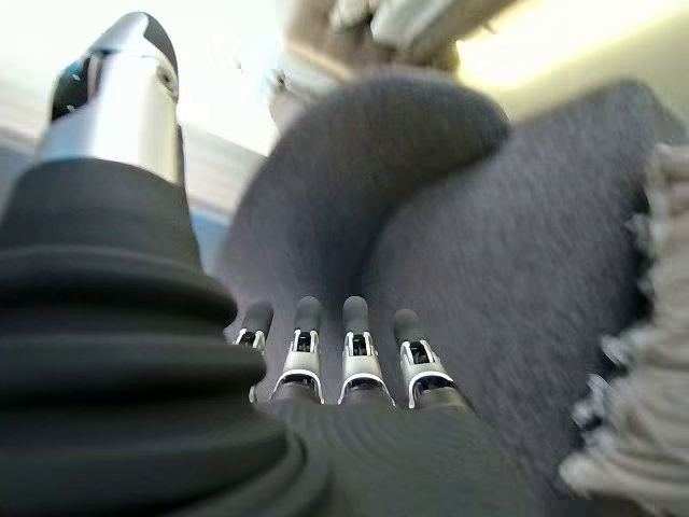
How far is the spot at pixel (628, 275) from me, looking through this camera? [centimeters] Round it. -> 40cm.
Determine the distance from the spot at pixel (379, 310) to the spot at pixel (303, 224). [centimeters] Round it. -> 32cm.
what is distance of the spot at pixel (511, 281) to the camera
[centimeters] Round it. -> 46cm.
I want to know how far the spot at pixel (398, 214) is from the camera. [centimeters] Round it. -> 84cm.
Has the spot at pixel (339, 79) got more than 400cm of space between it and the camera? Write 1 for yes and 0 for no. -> 0
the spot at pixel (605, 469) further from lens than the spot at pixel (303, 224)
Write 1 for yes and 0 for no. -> 0
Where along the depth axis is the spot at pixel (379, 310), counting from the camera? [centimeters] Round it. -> 73cm.
